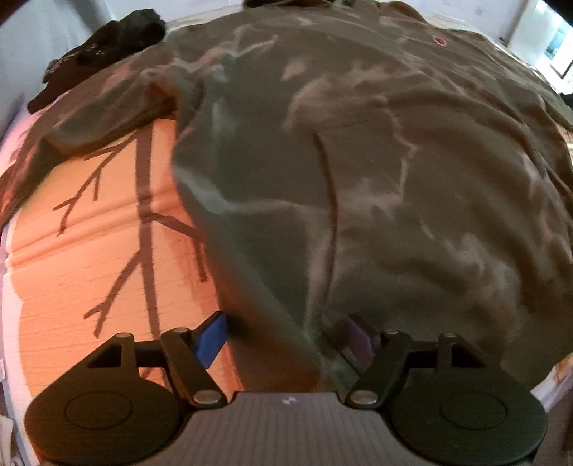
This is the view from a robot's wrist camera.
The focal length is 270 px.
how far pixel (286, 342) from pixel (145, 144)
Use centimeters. approximately 20.9 cm
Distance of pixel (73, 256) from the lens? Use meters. approximately 0.175 m
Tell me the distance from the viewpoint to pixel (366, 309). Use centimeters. approximately 16.1 cm
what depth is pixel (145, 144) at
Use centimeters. approximately 20.8 cm
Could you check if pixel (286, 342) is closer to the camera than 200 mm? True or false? true
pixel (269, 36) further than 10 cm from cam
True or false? true
